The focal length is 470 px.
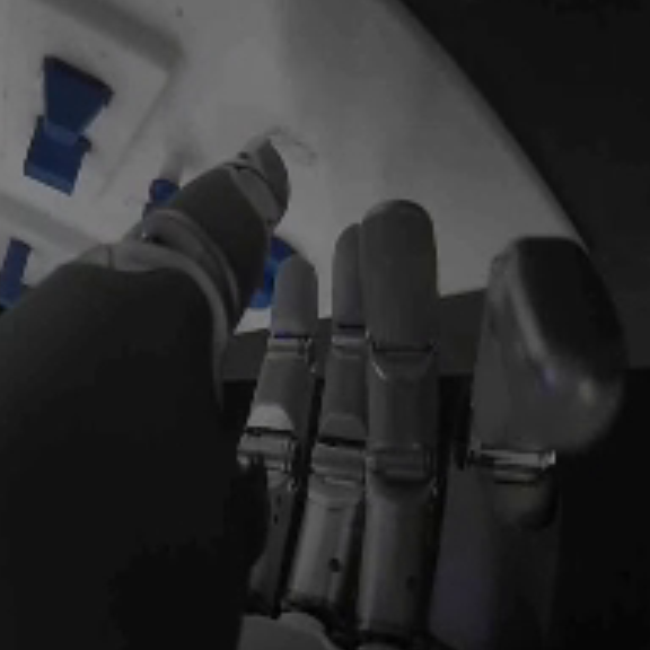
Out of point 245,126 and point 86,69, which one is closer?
point 86,69

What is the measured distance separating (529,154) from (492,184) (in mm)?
15

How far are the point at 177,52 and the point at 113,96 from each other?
0.087ft

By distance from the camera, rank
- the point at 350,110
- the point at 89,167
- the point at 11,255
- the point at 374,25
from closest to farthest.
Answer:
the point at 374,25, the point at 350,110, the point at 89,167, the point at 11,255

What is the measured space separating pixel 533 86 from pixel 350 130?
0.191ft

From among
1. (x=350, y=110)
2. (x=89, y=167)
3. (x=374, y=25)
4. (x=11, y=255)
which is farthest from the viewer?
(x=11, y=255)

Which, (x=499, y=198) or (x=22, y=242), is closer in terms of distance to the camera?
(x=499, y=198)

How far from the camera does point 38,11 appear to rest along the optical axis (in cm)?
10.3

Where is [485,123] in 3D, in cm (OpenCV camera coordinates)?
(5.0, -4.7, 13.5)

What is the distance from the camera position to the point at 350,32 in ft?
0.376

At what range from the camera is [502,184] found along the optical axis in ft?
0.512

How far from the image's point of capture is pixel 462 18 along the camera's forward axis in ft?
0.371

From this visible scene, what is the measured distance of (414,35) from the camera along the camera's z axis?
0.113m

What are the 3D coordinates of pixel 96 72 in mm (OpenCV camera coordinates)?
(-68, -65, 125)

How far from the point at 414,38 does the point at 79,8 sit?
0.301 ft

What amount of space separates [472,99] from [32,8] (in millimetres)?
127

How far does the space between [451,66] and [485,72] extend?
1.2 centimetres

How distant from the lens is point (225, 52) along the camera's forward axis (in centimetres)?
12.6

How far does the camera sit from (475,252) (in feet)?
0.650

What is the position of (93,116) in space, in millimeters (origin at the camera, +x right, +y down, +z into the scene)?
(-72, -55, 130)

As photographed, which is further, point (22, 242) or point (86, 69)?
point (22, 242)

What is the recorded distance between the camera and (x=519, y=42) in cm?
11.5

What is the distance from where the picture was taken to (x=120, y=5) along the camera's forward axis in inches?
4.38
